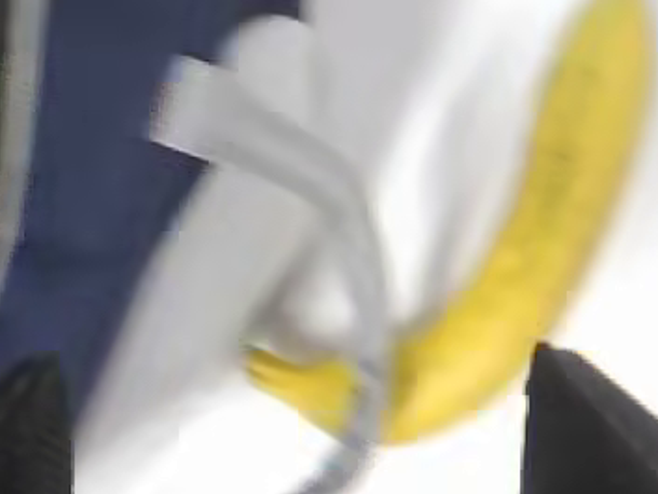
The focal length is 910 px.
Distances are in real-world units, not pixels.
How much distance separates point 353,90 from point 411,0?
0.140ft

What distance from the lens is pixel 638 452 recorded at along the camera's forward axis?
0.093m

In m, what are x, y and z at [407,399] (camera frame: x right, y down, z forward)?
(0.027, 0.053, 0.322)

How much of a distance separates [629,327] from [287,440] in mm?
141

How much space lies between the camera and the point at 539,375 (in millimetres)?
113

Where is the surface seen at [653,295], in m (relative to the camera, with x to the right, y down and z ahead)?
(0.113, 0.017, 0.325)

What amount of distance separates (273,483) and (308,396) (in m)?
0.058

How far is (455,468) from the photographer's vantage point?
1.132 ft

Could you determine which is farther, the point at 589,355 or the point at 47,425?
the point at 589,355

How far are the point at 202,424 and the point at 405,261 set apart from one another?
0.374ft

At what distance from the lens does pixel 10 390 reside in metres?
0.104

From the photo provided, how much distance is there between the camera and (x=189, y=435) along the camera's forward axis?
0.395m

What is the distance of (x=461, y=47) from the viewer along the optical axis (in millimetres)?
361

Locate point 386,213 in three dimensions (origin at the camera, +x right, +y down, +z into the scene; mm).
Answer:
(23, -14, 369)

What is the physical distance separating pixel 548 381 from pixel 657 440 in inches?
0.66

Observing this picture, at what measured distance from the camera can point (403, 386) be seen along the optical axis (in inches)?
12.75

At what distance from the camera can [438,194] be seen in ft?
1.183

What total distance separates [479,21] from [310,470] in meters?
0.191

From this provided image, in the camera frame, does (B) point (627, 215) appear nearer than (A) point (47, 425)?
No

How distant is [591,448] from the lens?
0.097m
